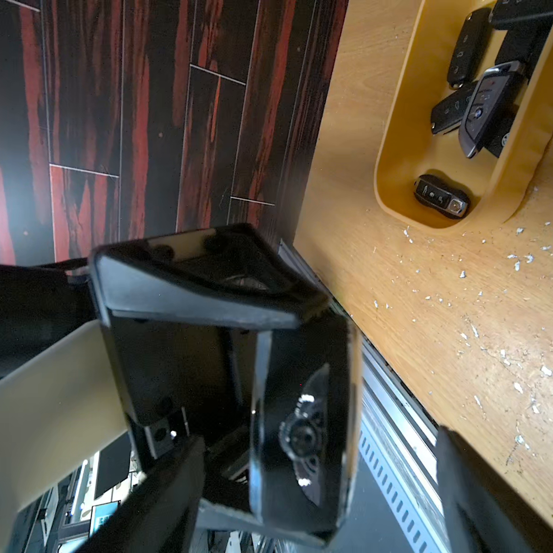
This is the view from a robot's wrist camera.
- the key located at (x=501, y=81) - width: 0.034m
- the key located at (x=501, y=81) camera range: 0.280m
